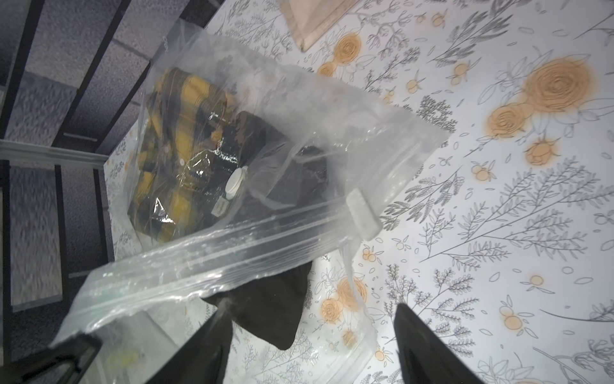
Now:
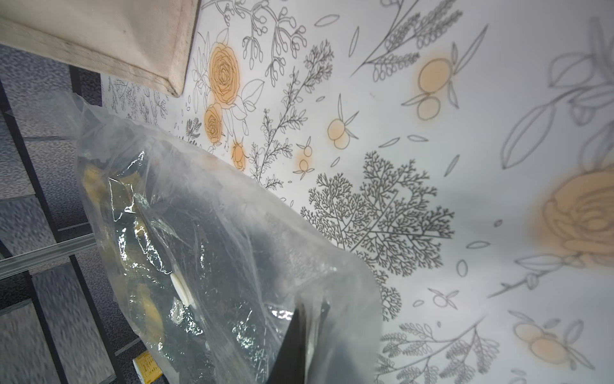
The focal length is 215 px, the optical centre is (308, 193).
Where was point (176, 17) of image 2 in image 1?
[331, 11]
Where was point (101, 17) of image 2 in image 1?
out of view
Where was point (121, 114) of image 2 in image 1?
[218, 54]
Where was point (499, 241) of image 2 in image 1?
[473, 131]
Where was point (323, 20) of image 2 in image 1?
[419, 39]
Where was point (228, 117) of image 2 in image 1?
[340, 70]
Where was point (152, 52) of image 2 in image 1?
[308, 22]
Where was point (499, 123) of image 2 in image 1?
[480, 88]
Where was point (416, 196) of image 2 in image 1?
[443, 114]
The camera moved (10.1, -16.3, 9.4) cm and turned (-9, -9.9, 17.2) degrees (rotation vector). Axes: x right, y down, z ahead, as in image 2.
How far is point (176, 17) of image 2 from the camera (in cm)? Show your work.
Match in image 1: (331, 11)
Lens distortion: small, but non-square pixels can throw off triangulation
Estimated depth ≈ 16.4 cm
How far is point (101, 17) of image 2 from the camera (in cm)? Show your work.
Match in image 1: out of view, so can't triangulate
Estimated depth ≈ 14.0 cm
